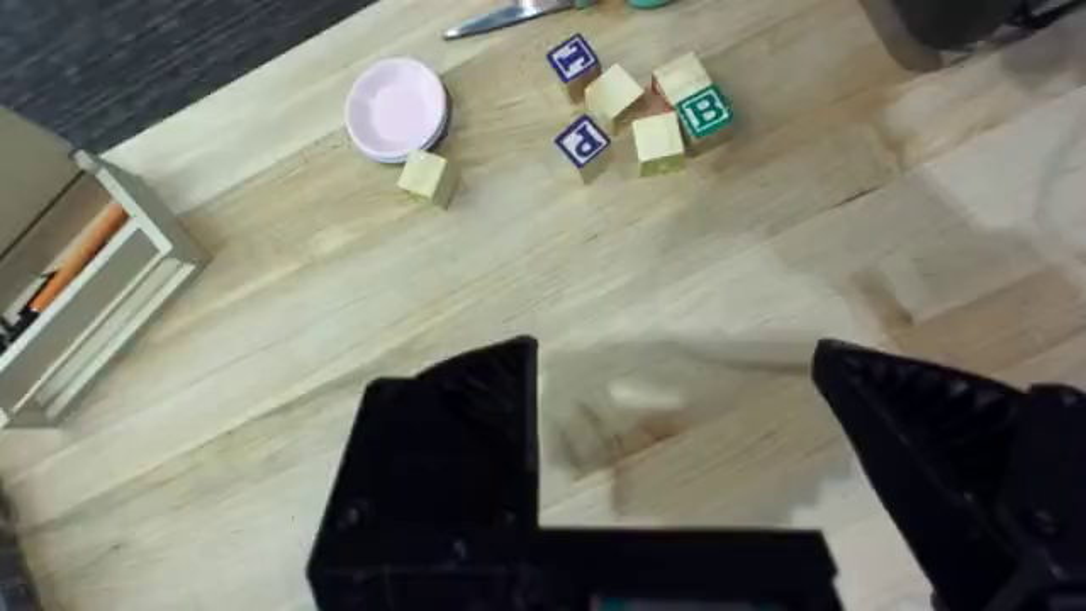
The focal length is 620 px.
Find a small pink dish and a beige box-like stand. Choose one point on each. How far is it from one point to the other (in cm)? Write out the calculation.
Small pink dish: at (397, 102), depth ~ 47.9 cm
Beige box-like stand: at (141, 269), depth ~ 48.7 cm
Gap in the image plane ~ 24.1 cm
Depth gap = 48.7 - 47.9 = 0.8 cm
Total distance = sqrt(gap in the image plane**2 + depth gap**2) = sqrt(24.1**2 + 0.8**2) = 24.1 cm
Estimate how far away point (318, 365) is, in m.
0.462
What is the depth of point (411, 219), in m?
0.469
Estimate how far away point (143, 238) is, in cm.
47.2
